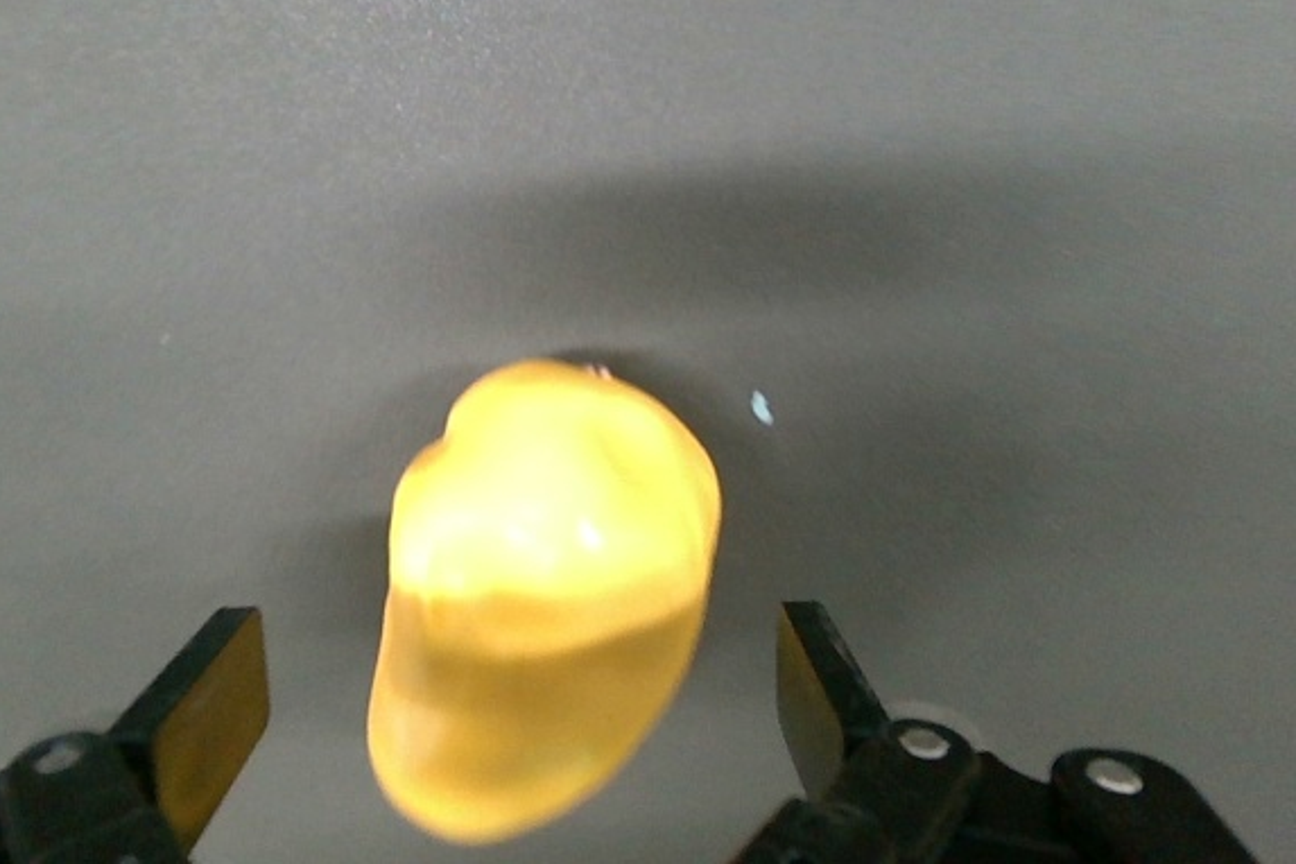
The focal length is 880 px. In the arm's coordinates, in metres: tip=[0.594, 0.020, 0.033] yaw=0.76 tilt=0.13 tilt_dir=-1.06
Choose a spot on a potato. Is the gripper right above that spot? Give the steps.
Potato: pixel (548, 595)
Going straight down, the gripper lands at: (524, 662)
Offset right in the picture ≈ 0.007 m
Offset up in the picture ≈ 0.021 m
Picture right, in the arm's axes = (cos(yaw), sin(yaw)) = (cos(0.76), sin(0.76)) = (0.725, 0.689)
Picture up, in the arm's axes = (-sin(yaw), cos(yaw)) = (-0.689, 0.725)
Move = offset right * picture right + offset up * picture up = 0.007 * (0.725, 0.689) + 0.021 * (-0.689, 0.725) = (-0.009, 0.020) m
Target = tip + move = (0.594, 0.020) + (-0.009, 0.020) = (0.585, 0.040) m
Length of the move = sqrt((-0.009)^2 + 0.020^2) = 0.022 m
Lined up (within 0.02 m)? 0.022 >= 0.02, so no
